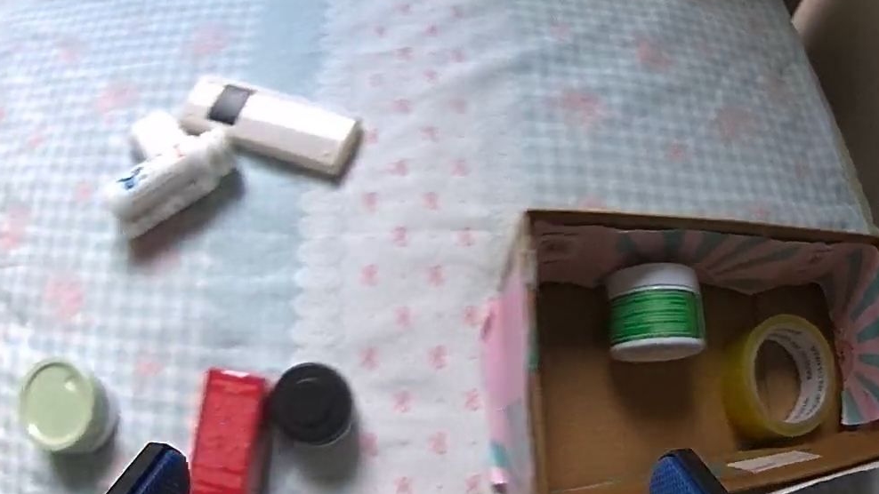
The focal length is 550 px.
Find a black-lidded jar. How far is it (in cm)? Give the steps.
Position in the image: (313, 402)
Endpoints: (269, 411), (353, 399)
Span in the image = √((353 − 269)² + (411 − 399)²) = 85 px
Physical span ≈ 5.6 cm
Depth = focal length × physical span ÷ span in the image = 550 × 5.6 ÷ 85 = 36.2 cm
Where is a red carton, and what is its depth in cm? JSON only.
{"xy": [229, 450], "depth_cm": 33.4}
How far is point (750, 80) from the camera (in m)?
0.49
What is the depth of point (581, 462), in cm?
36.8
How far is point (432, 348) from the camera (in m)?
0.40
